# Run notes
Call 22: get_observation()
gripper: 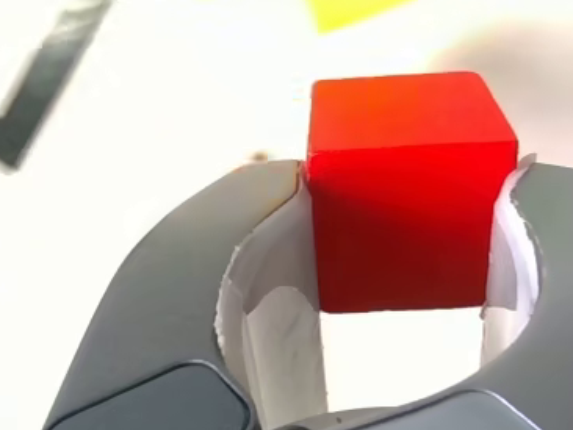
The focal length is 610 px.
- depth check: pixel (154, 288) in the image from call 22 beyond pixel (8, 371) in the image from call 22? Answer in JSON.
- {"value": false}
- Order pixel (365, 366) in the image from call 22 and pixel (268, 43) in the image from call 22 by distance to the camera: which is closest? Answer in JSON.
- {"value": "pixel (268, 43) in the image from call 22"}
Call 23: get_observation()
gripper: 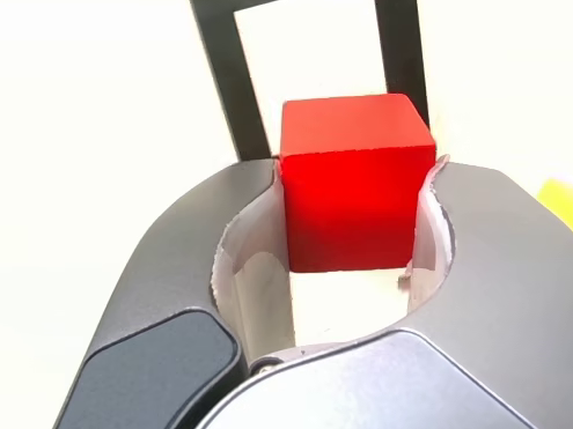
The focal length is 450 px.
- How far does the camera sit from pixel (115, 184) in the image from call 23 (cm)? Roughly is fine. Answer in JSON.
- {"value_cm": 24}
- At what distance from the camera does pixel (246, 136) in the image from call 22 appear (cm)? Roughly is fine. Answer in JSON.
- {"value_cm": 24}
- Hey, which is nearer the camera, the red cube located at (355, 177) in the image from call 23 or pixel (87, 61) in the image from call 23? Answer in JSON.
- {"value": "red cube located at (355, 177) in the image from call 23"}
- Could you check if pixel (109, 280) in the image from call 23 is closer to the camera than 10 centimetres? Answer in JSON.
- {"value": false}
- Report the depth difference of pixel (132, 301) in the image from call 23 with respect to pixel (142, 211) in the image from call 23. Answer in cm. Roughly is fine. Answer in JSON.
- {"value_cm": -17}
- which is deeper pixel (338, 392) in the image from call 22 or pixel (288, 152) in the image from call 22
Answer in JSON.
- {"value": "pixel (338, 392) in the image from call 22"}
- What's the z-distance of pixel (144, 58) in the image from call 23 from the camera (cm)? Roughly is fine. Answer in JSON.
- {"value_cm": 21}
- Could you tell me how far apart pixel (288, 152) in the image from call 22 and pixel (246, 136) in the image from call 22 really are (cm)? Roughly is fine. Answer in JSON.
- {"value_cm": 2}
